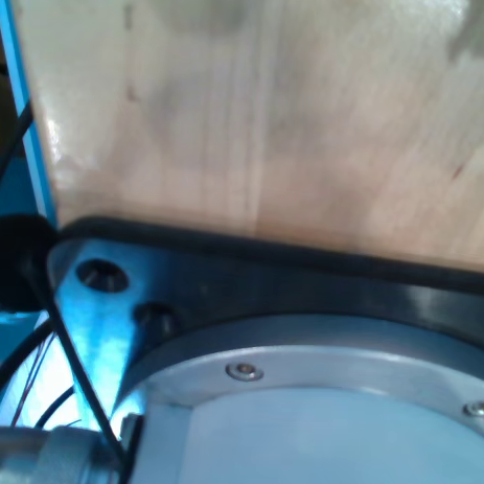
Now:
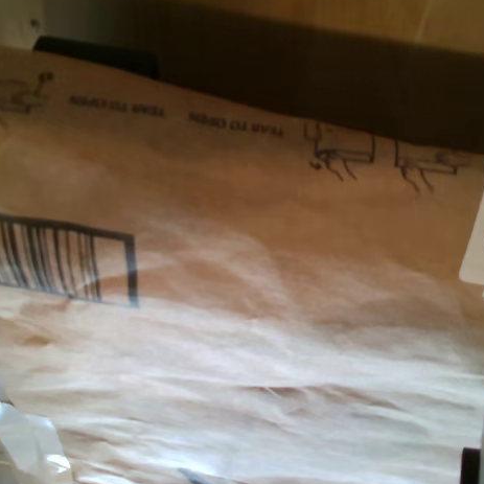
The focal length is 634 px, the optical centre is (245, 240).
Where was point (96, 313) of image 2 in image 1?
out of view
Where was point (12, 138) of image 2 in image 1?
out of view
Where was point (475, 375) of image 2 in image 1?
out of view
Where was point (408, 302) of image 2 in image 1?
out of view
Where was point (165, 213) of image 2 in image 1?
out of view
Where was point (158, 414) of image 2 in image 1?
out of view
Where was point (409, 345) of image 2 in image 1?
out of view
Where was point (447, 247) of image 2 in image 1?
out of view
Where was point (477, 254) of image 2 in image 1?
out of view
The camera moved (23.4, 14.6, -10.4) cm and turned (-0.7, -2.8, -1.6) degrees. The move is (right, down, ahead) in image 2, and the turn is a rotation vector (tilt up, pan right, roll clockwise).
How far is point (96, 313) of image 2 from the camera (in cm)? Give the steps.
Match in image 1: out of view, so can't triangulate
Estimated depth ≈ 22.3 cm
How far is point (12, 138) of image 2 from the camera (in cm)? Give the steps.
Match in image 1: out of view, so can't triangulate
Estimated depth ≈ 17.8 cm
